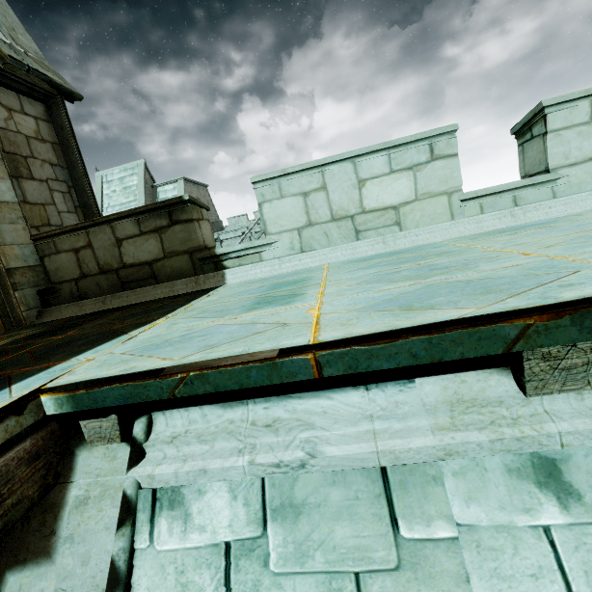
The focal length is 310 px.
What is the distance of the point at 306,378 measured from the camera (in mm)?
1221

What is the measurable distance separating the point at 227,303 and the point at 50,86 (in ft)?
22.9

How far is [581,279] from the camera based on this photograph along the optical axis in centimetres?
124

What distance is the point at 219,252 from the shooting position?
167 inches

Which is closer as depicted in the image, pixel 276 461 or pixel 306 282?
pixel 276 461

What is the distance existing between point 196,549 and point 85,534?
482mm

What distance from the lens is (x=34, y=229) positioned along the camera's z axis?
5.46 m

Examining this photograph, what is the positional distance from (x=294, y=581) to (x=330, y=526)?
8.7 inches

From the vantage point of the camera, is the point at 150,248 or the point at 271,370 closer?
the point at 271,370

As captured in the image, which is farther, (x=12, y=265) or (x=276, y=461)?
(x=12, y=265)

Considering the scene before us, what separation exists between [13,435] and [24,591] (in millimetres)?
601

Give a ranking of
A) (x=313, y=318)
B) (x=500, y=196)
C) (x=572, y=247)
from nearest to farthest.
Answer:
(x=313, y=318) → (x=572, y=247) → (x=500, y=196)

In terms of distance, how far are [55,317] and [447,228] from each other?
552 centimetres

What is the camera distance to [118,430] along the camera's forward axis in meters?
1.41

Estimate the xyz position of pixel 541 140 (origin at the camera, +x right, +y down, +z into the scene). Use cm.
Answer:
(287, -183, 361)

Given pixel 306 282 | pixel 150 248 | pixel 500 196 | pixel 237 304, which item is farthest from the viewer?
pixel 150 248

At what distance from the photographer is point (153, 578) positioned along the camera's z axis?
1.20 m

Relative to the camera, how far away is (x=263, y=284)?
3.20 meters

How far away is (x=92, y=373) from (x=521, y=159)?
516 cm

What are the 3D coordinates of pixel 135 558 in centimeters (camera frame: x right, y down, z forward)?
(-64, 105, 124)

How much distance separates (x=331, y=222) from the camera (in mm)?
3983

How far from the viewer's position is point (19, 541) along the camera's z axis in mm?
1321

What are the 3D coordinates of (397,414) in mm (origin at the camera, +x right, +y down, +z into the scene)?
(402, 467, 1232)
